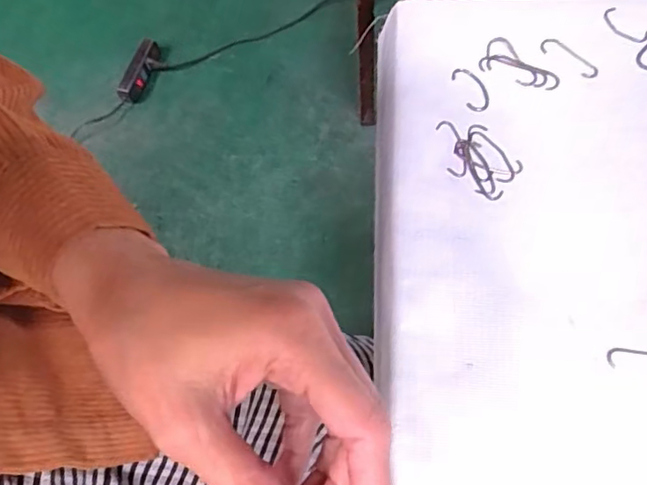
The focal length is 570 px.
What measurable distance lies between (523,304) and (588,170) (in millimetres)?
99

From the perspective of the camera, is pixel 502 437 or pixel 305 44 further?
pixel 305 44

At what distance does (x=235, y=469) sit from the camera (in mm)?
185

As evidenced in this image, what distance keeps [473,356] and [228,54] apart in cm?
132.8

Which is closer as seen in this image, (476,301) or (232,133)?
(476,301)

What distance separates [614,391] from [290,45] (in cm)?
137.0

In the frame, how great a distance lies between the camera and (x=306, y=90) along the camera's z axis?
141.1 centimetres

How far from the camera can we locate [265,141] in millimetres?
1366

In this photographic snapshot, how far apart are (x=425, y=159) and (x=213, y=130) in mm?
1133

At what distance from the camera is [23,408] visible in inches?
11.44

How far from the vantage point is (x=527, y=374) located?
29.6cm

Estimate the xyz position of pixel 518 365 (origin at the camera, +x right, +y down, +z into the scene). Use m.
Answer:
(0.102, 0.064, 0.298)

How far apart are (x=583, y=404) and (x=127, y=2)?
1.85 meters

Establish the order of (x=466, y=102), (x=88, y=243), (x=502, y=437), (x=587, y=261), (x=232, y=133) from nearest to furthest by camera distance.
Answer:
1. (x=88, y=243)
2. (x=502, y=437)
3. (x=587, y=261)
4. (x=466, y=102)
5. (x=232, y=133)

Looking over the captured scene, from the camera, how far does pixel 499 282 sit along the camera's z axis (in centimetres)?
31.3

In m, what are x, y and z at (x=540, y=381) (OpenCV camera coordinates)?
(0.112, 0.072, 0.295)

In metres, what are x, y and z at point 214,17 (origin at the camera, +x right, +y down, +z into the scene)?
(-0.312, -0.643, 1.628)

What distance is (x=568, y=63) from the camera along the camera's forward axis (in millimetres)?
380

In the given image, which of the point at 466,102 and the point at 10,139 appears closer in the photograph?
the point at 10,139

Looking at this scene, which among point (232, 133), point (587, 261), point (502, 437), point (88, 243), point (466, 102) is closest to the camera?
point (88, 243)

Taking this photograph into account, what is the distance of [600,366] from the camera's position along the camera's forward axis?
0.30m

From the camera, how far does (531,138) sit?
1.164ft

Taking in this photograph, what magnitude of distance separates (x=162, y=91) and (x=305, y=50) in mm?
382
